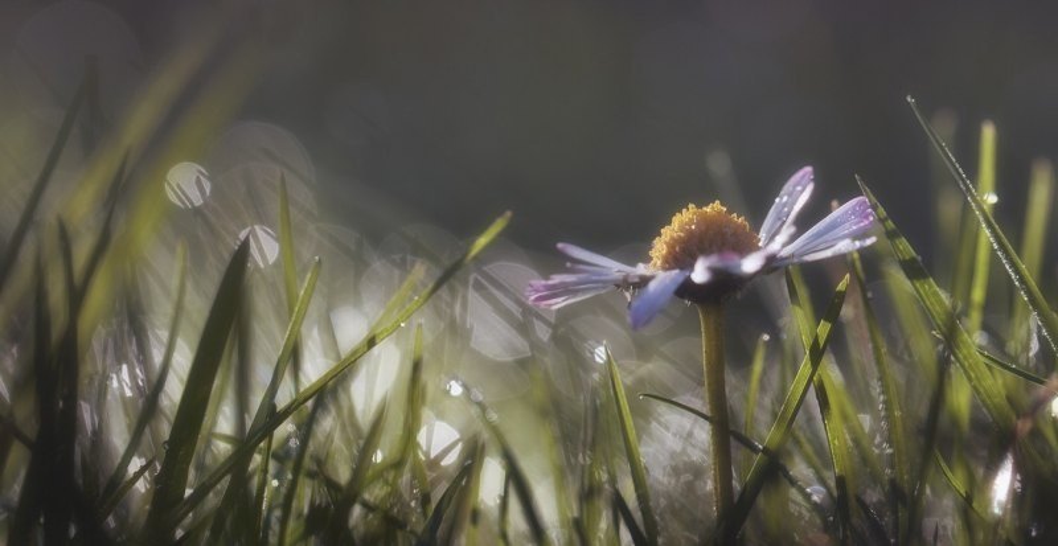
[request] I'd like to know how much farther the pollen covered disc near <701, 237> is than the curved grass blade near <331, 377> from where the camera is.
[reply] ~2.6cm
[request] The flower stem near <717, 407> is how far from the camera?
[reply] ~9.9cm
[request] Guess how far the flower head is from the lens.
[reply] ~11.6cm
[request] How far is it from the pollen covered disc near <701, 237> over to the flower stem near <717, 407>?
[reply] ~2.4cm
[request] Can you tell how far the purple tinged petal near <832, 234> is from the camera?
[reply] ~10.5cm
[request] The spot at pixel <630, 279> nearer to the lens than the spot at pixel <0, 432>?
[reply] no
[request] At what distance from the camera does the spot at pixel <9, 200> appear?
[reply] ~10.3cm
